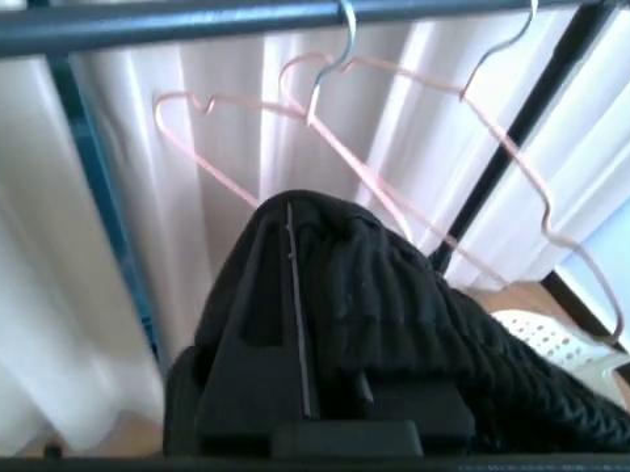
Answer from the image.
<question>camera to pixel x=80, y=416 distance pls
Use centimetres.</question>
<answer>roughly 99 centimetres</answer>
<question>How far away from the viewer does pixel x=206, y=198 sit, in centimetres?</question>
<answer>roughly 69 centimetres</answer>
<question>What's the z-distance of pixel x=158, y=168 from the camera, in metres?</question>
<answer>roughly 0.54 metres</answer>
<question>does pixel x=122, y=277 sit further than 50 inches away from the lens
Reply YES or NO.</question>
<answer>NO</answer>
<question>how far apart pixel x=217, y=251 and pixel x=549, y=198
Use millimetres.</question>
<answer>roughly 871 millimetres</answer>
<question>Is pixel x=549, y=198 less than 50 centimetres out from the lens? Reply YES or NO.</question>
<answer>NO</answer>
